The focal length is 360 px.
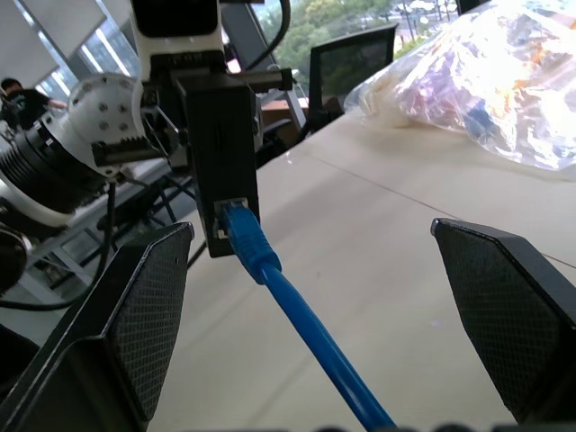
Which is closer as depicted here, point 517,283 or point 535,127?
point 517,283

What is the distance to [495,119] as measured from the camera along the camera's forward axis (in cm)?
39.7

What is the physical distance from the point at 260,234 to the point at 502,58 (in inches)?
16.67

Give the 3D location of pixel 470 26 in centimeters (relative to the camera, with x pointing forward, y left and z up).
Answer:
(45.1, -23.9, 24.3)

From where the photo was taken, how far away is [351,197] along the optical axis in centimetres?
45.3

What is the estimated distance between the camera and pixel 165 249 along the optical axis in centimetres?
8.0

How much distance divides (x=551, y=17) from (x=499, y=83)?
2.80 inches

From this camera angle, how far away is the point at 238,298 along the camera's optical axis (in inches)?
14.72

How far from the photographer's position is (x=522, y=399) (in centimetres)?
6.6

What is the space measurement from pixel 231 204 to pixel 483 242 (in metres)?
0.09

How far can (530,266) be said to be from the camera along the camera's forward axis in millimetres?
67

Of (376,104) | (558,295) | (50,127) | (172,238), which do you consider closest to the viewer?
(558,295)

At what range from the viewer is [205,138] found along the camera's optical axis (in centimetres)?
12.7

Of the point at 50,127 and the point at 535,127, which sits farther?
the point at 535,127

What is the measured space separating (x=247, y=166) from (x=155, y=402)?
0.09 metres

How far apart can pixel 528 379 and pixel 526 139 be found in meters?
0.38

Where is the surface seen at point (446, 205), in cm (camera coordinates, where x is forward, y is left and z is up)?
(36.1, -16.6, 1.0)

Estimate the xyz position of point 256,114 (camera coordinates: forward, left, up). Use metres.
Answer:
(0.137, 0.011, 0.039)

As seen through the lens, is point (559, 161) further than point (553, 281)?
Yes

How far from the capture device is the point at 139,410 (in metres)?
0.07

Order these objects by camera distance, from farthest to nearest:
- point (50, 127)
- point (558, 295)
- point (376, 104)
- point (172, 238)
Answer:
point (376, 104) > point (50, 127) > point (172, 238) > point (558, 295)

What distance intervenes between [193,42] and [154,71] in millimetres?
24

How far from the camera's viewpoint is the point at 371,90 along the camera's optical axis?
57.8cm
